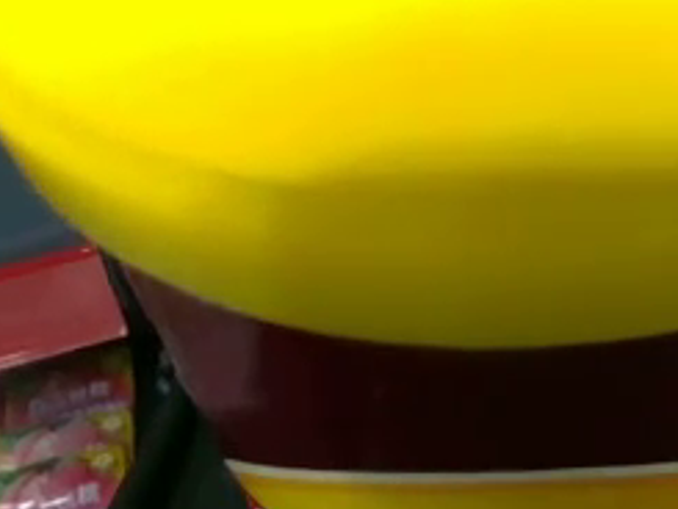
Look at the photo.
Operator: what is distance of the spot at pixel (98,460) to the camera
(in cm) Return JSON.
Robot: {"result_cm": 71.4}
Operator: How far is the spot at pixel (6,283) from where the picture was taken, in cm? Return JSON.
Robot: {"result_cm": 34.1}
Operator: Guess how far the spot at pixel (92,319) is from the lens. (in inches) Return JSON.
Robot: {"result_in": 13.9}
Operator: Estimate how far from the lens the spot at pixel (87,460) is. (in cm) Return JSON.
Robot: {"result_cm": 71.4}
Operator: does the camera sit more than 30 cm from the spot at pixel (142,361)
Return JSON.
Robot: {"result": true}
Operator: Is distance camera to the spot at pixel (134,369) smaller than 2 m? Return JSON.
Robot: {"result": true}
